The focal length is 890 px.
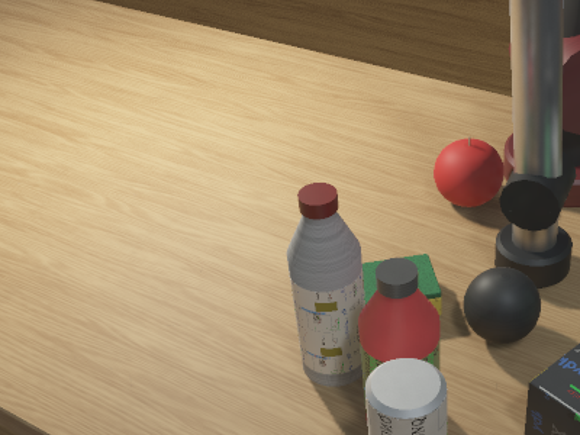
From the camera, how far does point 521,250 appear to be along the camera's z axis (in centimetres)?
81.2

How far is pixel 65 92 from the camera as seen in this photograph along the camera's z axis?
124.3cm

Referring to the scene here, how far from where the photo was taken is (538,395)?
64.4cm

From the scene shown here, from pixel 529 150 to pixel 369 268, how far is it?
18.4 cm

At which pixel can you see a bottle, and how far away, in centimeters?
(326, 289), 68.4 centimeters

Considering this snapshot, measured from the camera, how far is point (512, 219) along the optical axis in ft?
2.58

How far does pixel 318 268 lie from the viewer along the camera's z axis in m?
0.68

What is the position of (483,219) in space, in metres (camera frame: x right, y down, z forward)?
(0.201, 0.002, 0.913)

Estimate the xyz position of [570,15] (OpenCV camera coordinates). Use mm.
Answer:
(262, -189, 825)

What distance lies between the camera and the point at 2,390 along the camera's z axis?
791 mm

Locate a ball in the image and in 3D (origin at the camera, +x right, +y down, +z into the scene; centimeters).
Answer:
[502, 305], at (17.6, 7.3, 72.5)

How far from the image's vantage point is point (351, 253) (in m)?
0.68

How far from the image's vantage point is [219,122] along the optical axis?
3.717ft
